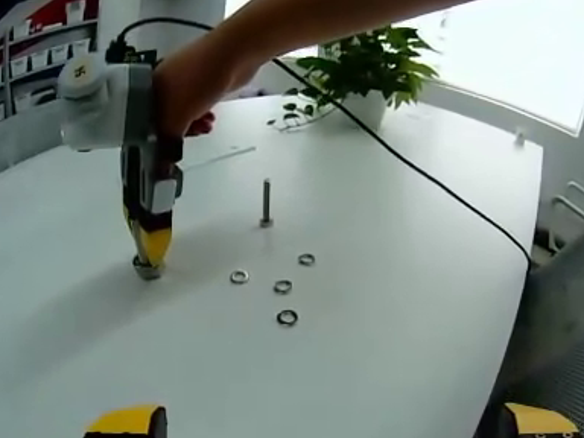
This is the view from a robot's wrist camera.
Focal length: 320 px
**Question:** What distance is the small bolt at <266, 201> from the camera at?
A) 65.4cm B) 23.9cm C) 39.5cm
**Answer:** C) 39.5cm

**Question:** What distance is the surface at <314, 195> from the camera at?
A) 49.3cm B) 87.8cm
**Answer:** A) 49.3cm

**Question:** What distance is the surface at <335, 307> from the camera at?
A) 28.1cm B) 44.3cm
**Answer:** A) 28.1cm

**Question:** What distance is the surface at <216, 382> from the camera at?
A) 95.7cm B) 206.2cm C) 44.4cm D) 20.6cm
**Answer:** D) 20.6cm

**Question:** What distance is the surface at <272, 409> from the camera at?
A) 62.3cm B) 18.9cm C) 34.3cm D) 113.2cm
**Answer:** B) 18.9cm

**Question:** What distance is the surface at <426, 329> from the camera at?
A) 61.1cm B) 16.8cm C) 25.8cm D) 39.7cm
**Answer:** C) 25.8cm

